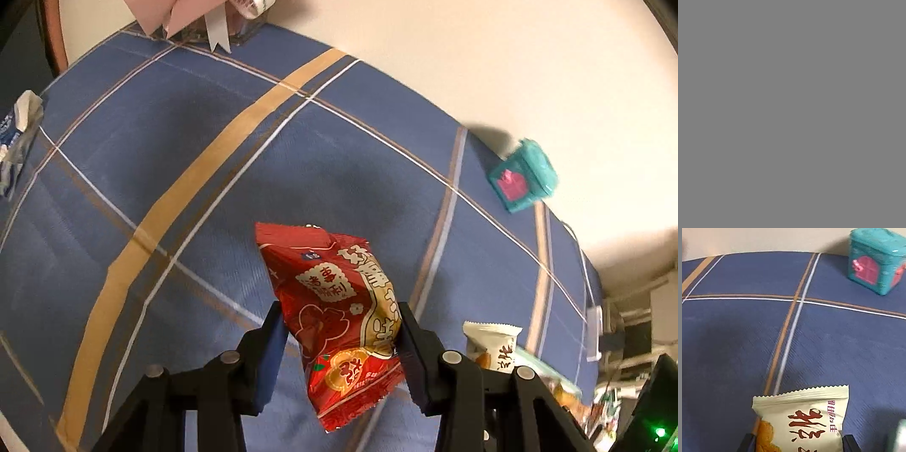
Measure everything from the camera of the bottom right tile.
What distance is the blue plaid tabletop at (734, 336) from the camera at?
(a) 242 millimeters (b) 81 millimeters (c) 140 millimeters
a
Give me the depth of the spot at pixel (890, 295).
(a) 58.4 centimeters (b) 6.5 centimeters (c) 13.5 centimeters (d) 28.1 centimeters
d
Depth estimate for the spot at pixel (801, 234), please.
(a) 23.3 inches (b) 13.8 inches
b
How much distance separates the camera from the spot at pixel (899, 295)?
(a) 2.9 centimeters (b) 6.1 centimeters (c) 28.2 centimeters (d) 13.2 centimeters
c
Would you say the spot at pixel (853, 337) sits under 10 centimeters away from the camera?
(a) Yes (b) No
b
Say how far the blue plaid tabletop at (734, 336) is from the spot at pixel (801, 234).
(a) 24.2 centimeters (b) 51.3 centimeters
a
